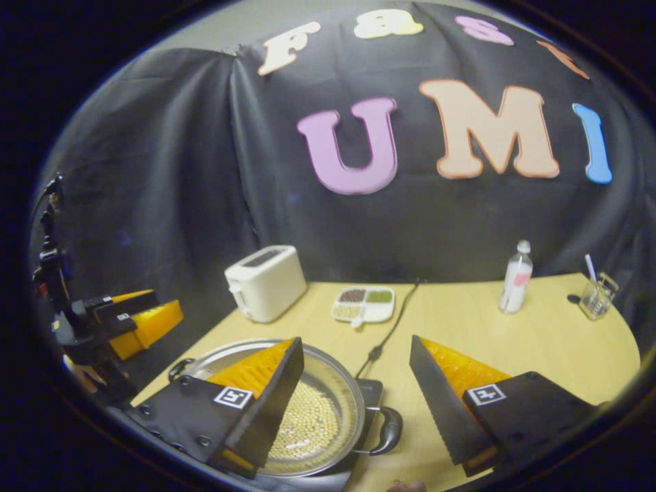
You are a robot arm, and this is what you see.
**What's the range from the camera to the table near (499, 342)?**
30.5 centimetres or so.

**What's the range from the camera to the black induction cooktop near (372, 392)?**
24.1 centimetres or so.

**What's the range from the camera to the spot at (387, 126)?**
48.3 centimetres or so.

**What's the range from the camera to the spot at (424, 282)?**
60.3 centimetres or so.

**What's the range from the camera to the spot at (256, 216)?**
72.3 centimetres or so.

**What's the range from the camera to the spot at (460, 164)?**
45.3 centimetres or so.

